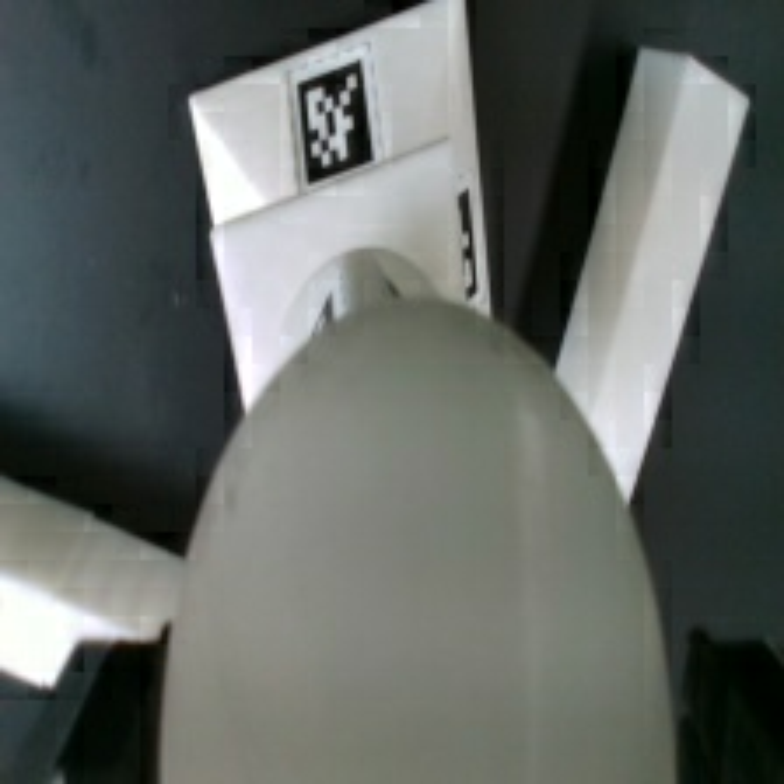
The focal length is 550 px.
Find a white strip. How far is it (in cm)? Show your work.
Pixel: (680, 124)
Endpoints: (585, 259), (690, 286)
Span in the image = √((690 − 585)² + (286 − 259)²) = 108 px
Actual span ≈ 3.4 cm
Distance = focal length × actual span / span in the image = 550 × 3.4 / 108 = 17.3 cm
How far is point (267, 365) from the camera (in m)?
0.133
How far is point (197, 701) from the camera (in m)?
0.061
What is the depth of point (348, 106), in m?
0.168
